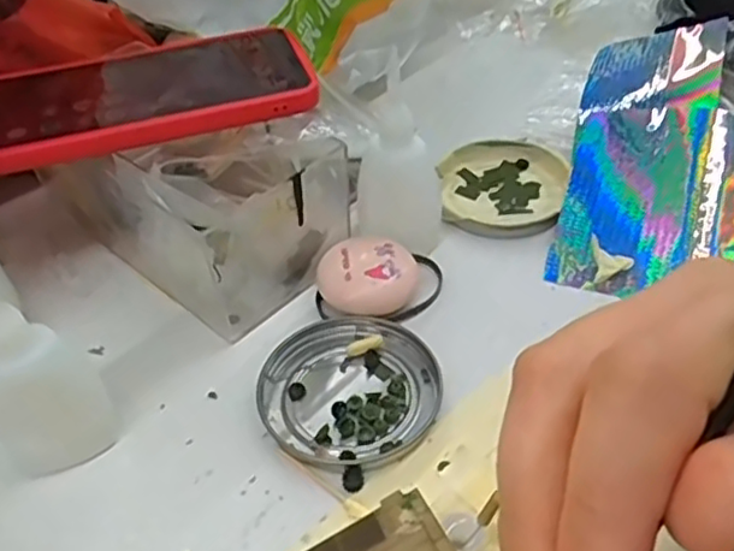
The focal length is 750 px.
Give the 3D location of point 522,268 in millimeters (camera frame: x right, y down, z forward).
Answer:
(81, -3, 388)

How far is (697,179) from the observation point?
0.390 meters

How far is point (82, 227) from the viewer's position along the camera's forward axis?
423 millimetres

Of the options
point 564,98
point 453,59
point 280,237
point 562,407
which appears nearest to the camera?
point 562,407

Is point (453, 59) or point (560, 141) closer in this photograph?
point (560, 141)

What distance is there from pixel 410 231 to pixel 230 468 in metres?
0.150

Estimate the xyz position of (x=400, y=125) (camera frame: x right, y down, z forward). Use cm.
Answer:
(1.6, -7.1, 35.5)

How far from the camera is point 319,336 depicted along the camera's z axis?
0.356 m

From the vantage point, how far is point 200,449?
31.8 centimetres

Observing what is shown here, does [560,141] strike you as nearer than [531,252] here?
No

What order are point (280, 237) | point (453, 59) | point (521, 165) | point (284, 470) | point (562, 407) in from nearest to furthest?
point (562, 407) → point (284, 470) → point (280, 237) → point (521, 165) → point (453, 59)

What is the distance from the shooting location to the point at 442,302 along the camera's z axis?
368 mm

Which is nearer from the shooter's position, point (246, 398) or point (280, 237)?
point (246, 398)

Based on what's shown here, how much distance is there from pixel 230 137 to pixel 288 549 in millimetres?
203

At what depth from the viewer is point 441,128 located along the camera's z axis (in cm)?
57.0

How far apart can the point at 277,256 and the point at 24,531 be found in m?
0.161

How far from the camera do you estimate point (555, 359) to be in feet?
0.454

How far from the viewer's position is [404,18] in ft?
1.596

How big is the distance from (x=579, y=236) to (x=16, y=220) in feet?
1.025

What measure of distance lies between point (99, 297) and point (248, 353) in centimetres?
9.5

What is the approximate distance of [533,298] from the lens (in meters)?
0.374

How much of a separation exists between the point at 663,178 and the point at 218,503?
0.905ft

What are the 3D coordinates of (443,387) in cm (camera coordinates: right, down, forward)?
(3.4, 5.0, 33.0)
